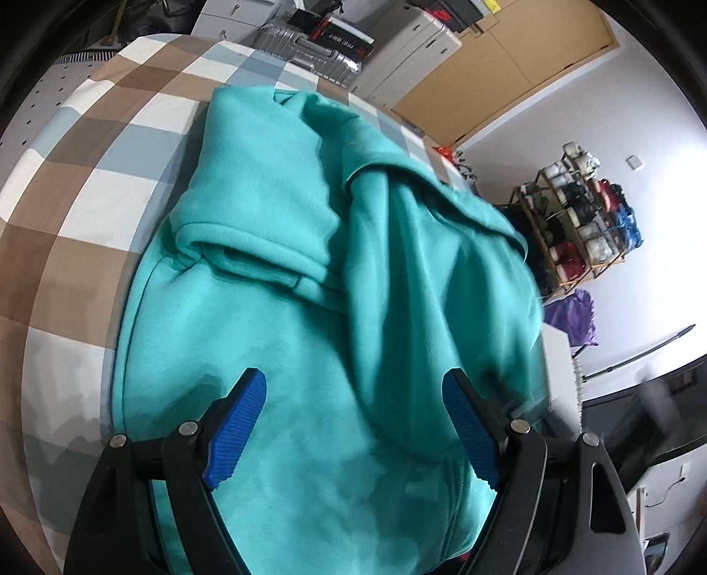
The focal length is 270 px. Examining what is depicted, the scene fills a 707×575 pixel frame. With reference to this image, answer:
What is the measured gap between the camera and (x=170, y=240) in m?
0.13

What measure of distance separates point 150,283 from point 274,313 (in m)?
0.08

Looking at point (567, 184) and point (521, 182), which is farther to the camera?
point (521, 182)

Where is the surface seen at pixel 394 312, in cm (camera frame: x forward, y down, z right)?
(17.3, 0.7, 2.7)

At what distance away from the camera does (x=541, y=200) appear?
3.641 ft

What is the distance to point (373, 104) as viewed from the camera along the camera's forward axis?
1035 millimetres

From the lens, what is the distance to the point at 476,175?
1.73 m

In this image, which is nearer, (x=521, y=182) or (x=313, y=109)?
(x=313, y=109)

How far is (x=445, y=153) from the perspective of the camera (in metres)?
1.47

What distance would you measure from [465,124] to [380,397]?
219.6 cm

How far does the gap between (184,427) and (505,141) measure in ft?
7.39

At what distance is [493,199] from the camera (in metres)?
1.59

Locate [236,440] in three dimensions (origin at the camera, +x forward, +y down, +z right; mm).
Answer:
(78, 47, -40)

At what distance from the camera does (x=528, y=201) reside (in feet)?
3.71

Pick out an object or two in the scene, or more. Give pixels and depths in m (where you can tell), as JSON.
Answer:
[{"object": "silver suitcase", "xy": [309, 49]}, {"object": "purple cloth", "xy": [569, 313], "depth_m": 0.928}, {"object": "brown door", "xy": [508, 66]}, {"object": "large teal sweatshirt", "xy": [283, 309], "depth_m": 0.168}]

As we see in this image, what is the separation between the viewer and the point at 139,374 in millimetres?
102

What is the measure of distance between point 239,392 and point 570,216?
140.4cm

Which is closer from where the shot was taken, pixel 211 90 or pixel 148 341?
pixel 148 341
